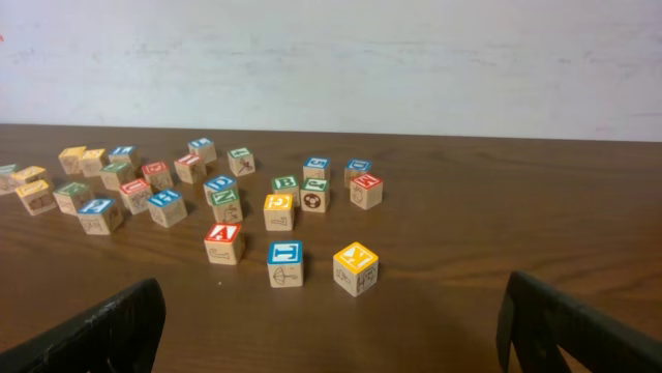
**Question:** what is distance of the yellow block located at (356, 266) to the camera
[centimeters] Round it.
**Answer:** 29

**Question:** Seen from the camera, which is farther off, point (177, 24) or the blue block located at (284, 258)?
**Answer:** point (177, 24)

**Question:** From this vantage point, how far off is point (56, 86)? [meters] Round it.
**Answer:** 0.64

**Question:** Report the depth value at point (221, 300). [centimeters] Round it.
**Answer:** 30

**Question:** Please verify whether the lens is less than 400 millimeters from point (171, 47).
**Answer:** No.

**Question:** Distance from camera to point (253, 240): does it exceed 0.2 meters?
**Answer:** Yes.

